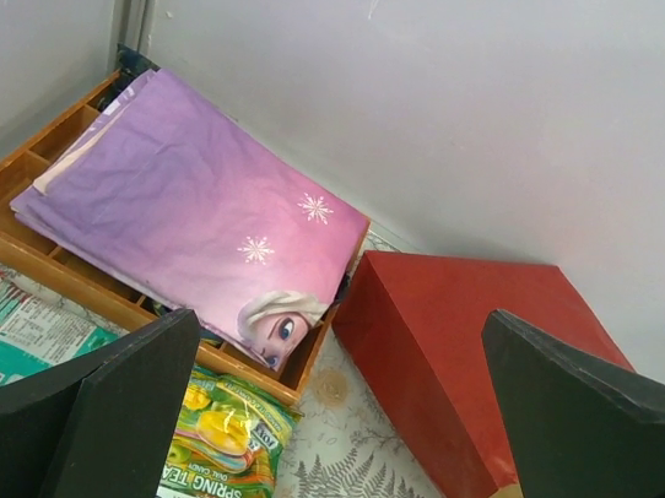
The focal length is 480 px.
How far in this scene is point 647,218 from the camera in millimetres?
551

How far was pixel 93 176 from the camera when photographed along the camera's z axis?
0.444 m

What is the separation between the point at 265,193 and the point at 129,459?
1.343ft

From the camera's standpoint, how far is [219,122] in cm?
51.2

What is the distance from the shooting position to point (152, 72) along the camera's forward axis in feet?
1.635

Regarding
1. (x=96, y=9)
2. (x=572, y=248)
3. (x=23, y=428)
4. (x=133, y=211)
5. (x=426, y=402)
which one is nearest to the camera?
(x=23, y=428)

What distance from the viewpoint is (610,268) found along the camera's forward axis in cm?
62.2

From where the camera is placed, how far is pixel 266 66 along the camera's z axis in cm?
57.2

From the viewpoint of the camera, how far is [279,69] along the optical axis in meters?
0.569

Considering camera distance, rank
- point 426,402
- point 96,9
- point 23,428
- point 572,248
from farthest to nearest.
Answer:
1. point 572,248
2. point 96,9
3. point 426,402
4. point 23,428

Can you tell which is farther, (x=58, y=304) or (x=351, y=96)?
(x=351, y=96)

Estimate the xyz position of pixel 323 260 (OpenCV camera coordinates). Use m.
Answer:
(-0.009, 0.012, 0.495)

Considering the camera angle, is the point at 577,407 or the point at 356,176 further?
the point at 356,176

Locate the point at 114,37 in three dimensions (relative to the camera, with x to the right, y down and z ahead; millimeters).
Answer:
(-254, -247, 569)

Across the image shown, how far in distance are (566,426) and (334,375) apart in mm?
459

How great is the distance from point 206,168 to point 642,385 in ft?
1.480

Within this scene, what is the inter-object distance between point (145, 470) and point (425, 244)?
2.021 ft

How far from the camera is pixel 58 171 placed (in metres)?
0.441

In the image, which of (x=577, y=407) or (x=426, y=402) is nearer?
(x=577, y=407)

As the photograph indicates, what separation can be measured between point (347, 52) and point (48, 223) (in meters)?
0.343

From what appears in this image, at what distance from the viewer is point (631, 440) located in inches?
2.81

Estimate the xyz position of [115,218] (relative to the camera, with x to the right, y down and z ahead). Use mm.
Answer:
(-193, -27, 432)

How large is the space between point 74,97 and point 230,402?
395 mm
